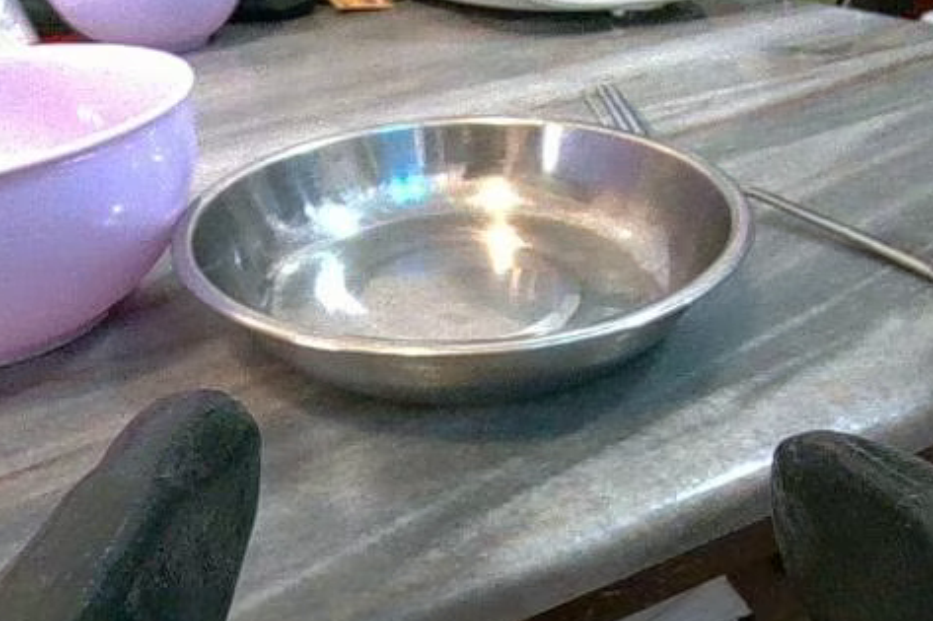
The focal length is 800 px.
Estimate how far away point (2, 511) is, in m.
0.171
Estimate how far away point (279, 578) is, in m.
0.155
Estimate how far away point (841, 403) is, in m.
0.191
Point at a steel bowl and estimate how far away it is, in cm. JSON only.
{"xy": [468, 241], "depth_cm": 25.7}
